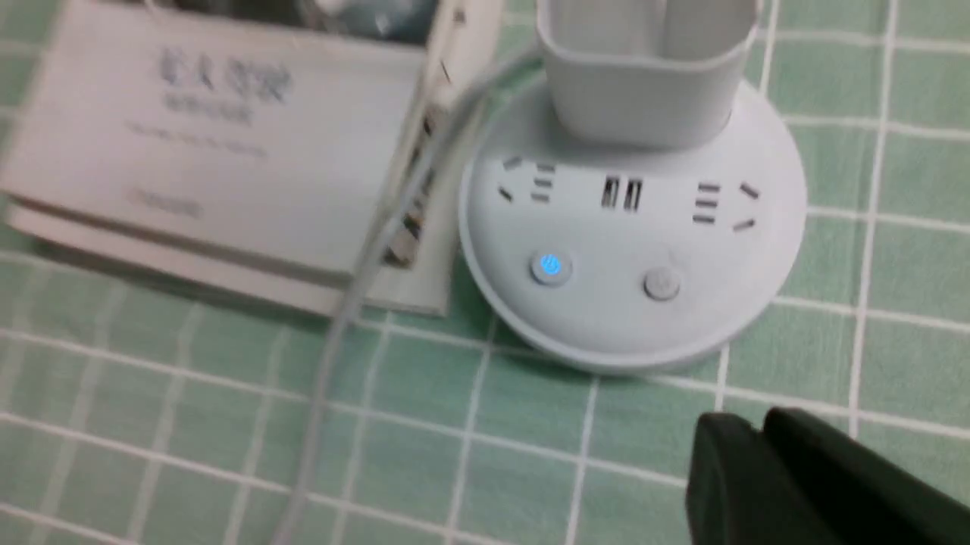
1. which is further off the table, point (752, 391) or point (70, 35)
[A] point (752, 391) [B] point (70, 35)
B
